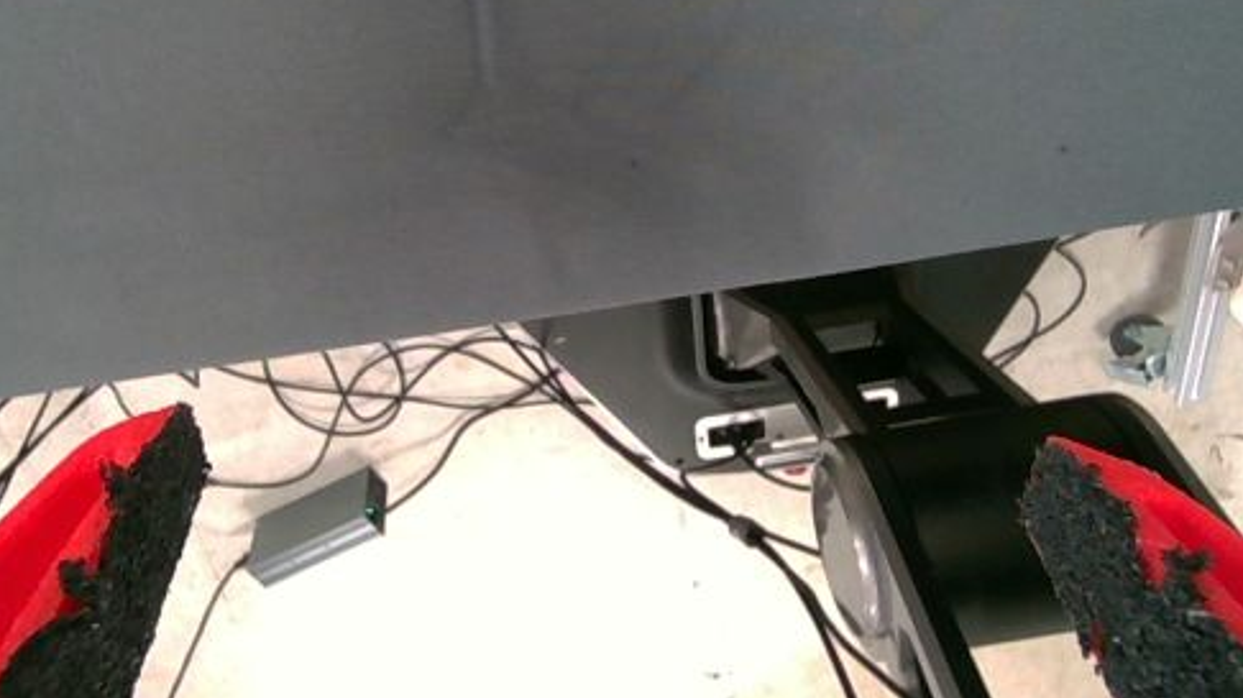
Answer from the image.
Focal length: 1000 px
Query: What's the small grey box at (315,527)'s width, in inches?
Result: Maybe 3.9 inches.
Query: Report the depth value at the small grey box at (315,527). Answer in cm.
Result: It's 141.5 centimeters away.
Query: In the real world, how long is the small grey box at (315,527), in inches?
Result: About 9.0 inches.
